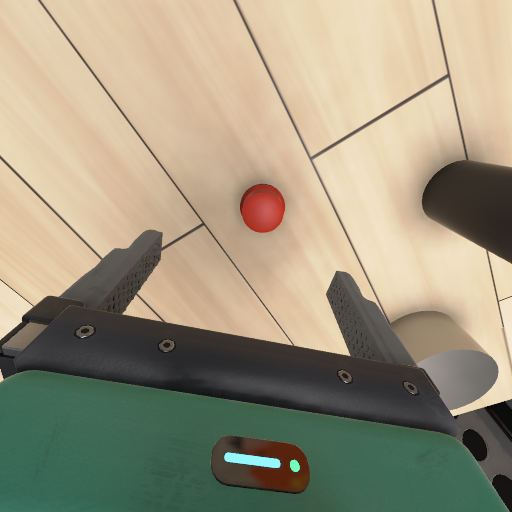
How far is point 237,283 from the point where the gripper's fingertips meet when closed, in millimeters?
132

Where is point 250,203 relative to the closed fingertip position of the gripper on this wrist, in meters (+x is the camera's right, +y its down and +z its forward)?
(-0.001, -0.052, 0.060)

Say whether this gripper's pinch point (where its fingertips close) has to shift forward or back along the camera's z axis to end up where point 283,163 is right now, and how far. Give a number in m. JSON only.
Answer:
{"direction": "forward", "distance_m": 0.068}

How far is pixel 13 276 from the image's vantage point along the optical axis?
0.290 m

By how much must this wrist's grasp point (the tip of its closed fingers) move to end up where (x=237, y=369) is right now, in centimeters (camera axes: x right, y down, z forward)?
(-0.1, 2.4, -9.8)

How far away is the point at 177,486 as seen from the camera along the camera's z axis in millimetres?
43

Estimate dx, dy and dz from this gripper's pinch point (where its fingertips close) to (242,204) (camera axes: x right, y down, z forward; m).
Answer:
(-0.009, -0.055, 0.079)

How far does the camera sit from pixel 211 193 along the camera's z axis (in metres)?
0.246

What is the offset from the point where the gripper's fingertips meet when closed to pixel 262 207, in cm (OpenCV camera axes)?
(1.0, -4.8, 6.0)

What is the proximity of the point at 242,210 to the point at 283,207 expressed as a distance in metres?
0.042

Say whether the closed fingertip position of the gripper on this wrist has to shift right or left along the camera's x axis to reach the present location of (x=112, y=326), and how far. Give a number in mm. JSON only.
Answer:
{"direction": "left", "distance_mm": 34}

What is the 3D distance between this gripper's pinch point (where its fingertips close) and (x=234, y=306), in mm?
155

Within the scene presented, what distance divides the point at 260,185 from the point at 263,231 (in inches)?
1.68

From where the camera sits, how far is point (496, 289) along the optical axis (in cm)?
29.5

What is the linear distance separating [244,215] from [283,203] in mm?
41

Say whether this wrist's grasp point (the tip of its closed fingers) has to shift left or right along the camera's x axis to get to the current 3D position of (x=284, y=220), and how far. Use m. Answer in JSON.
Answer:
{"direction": "right", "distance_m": 0.033}

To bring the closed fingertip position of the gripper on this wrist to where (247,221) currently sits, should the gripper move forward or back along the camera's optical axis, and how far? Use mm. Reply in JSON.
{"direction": "forward", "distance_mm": 68}

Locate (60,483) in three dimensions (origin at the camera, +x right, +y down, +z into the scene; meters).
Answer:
(-0.030, 0.035, 0.040)

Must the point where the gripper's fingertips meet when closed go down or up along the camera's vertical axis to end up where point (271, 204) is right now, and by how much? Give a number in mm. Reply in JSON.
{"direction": "up", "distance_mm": 51}

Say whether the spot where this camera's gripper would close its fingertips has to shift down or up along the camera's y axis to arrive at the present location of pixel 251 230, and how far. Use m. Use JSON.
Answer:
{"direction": "up", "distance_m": 0.032}
